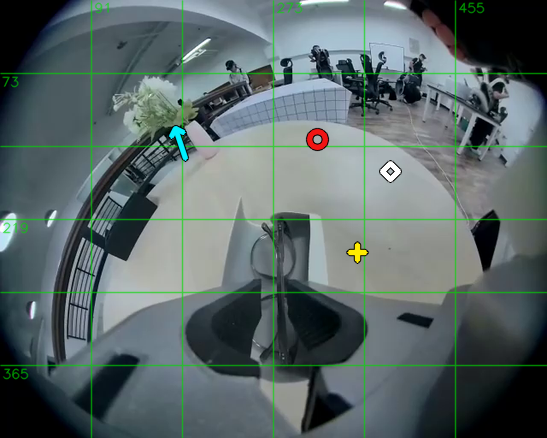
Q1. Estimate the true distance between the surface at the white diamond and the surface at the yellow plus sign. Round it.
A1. In the real scene, the surface at the white diamond and the surface at the yellow plus sign are separated by 15 centimetres, point to point.

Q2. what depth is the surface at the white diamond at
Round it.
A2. From the lens, the surface at the white diamond is about 15 centimetres away.

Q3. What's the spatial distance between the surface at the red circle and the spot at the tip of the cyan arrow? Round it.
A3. Going straight from the surface at the red circle to the spot at the tip of the cyan arrow covers 40 centimetres.

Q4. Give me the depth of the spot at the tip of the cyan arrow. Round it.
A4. In camera coordinates, the spot at the tip of the cyan arrow has a depth of 28 centimetres.

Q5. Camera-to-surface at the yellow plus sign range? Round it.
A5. Judging by eye, the surface at the yellow plus sign is 12 centimetres from the camera.

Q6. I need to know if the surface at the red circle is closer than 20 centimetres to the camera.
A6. no

